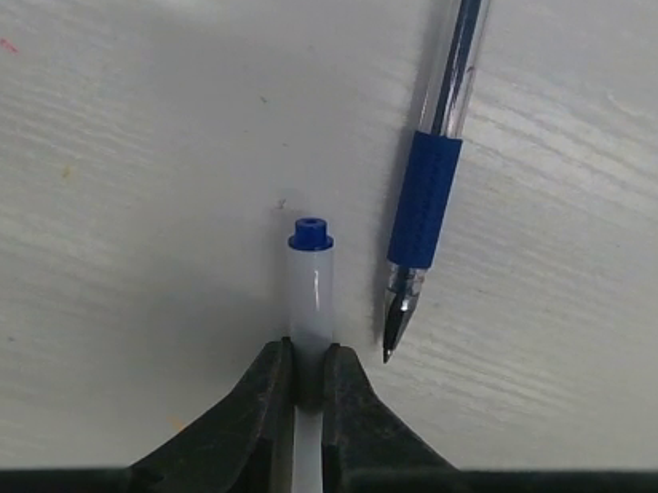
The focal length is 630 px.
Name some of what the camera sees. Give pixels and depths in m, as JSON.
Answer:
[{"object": "pale barrel", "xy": [312, 287], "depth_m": 0.141}, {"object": "blue-grip pen", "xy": [432, 190], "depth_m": 0.135}]

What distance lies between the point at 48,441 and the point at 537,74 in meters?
0.142

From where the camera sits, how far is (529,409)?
0.534ft

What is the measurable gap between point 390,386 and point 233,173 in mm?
65

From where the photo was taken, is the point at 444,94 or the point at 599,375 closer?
the point at 444,94

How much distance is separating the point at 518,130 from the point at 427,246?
0.034m

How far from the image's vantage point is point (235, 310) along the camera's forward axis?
0.474ft

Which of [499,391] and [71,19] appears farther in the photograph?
[499,391]

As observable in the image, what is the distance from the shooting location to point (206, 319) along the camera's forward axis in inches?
5.69

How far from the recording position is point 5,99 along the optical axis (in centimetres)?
12.7

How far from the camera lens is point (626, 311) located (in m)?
0.158

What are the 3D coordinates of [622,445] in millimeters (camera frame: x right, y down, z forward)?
(82, 56, 170)

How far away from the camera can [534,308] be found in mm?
155

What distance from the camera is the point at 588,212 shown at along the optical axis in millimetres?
150

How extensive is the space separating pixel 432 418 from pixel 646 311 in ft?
0.203

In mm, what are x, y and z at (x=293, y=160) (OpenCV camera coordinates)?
(-8, -18, 137)

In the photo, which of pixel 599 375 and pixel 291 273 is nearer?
pixel 291 273

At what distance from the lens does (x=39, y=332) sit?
5.51 inches
